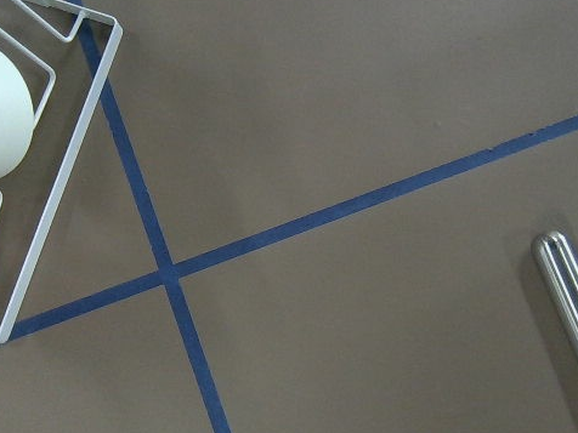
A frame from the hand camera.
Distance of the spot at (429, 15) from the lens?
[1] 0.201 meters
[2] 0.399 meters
2

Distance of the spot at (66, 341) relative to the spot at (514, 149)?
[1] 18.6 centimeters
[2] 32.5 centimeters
2

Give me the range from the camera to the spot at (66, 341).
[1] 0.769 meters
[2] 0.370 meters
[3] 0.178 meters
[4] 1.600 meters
2

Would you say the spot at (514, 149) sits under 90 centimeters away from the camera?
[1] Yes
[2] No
1

